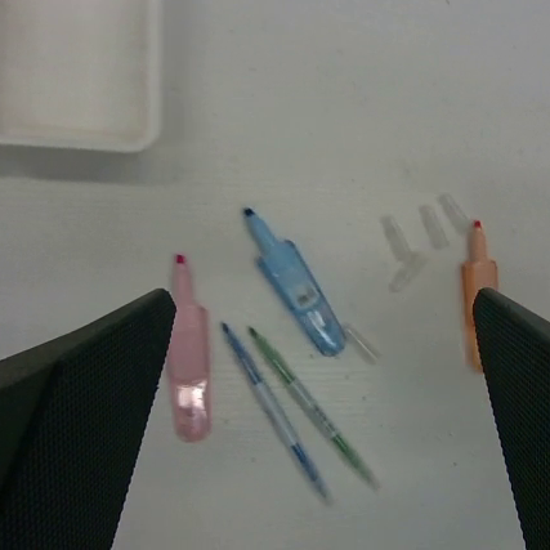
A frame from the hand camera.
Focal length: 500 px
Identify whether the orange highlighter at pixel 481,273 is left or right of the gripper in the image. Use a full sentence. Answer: For alignment with the orange highlighter at pixel 481,273, the direction of travel is right.
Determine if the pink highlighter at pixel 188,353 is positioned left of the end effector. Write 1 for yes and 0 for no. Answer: 1
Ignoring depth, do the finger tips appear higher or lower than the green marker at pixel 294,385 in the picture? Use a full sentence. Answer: The finger tips are higher in the picture.
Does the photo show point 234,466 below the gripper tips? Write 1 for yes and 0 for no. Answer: 1.
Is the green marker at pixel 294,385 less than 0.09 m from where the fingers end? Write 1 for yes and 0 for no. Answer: 0
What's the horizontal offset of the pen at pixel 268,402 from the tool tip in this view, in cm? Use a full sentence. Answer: To be in line with the pen at pixel 268,402, the fingertips should slide 4.1 cm left.
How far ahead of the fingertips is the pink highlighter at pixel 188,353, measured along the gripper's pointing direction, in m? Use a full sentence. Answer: The along-axis distance from the fingertips to the pink highlighter at pixel 188,353 works out to 0.075 m.
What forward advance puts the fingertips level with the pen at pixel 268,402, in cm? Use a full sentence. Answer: Only counting the approach direction, the pen at pixel 268,402 is forward of the fingertip plane by 6.1 cm.
